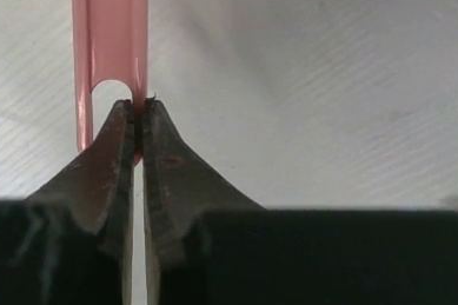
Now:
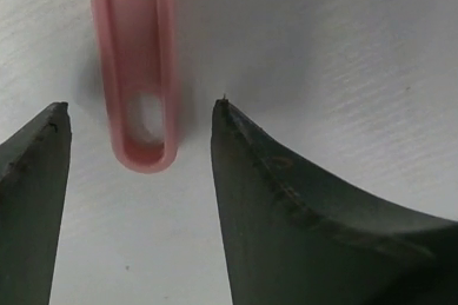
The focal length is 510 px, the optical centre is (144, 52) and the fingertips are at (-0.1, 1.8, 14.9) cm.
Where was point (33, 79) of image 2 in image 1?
[59, 29]
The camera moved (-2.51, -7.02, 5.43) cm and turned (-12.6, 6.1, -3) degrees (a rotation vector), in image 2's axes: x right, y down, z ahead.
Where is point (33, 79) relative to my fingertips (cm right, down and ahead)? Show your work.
Same point in image 1: (59, 29)
Lens distortion: small
Corrected for the turn = (59, 29) rotated by (12.6, -6.1, 3) degrees = (2, -95)
Shift in y = -95 - 79 = -174 px
Pixels from centre = -95 - 52 = -147 px
Depth = (focal length × move down - pixels from centre × move ahead) / shift = (510 × (-7.02) - (-147) × 5.43) / (-174) = (-3580.2 - (-798.21)) / (-174) = -2781.99 / (-174) = 16.0 cm
Right of the camera = (x - centre x) × depth / focal length = (33 - 144) × 16.0 / 510 = -3.5 cm
Down from the camera = (y - centre y) × depth / focal length = (79 - 52) × 16.0 / 510 = 0.8 cm
From the fingertips = (right, down, depth) - fingertips = (-3.5, 0.8, 16.0) - (-0.1, 1.8, 14.9) = (-3.4, -1.0, 1.1) cm
Between the fingers? maybe
